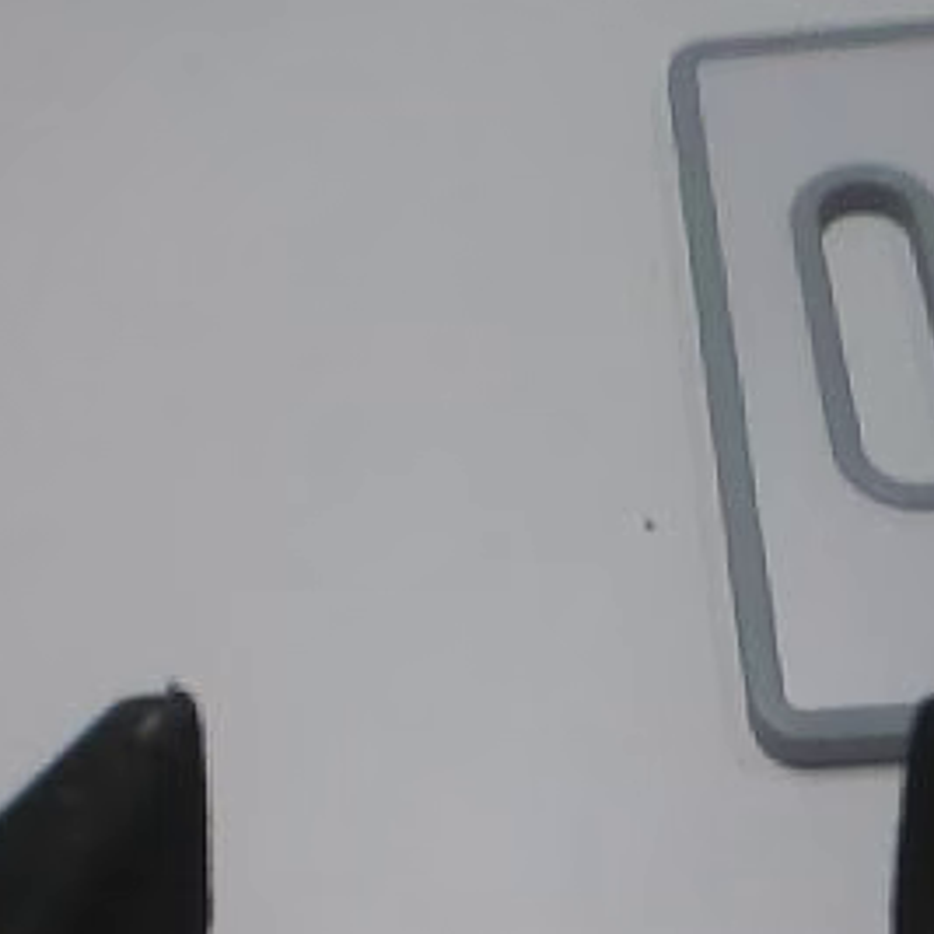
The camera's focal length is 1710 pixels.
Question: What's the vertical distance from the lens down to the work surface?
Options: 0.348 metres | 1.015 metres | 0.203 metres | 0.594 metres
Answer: 0.348 metres

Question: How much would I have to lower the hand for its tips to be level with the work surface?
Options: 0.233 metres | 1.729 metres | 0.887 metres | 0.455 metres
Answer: 0.233 metres

